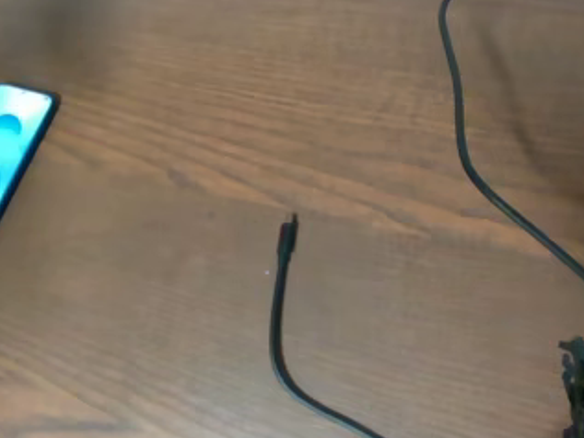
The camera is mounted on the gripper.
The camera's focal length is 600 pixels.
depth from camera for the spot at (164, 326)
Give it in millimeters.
437
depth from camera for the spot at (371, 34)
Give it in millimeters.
482
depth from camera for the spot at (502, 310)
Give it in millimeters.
395
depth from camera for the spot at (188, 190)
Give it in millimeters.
469
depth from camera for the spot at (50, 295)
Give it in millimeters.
465
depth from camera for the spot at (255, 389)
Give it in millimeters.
410
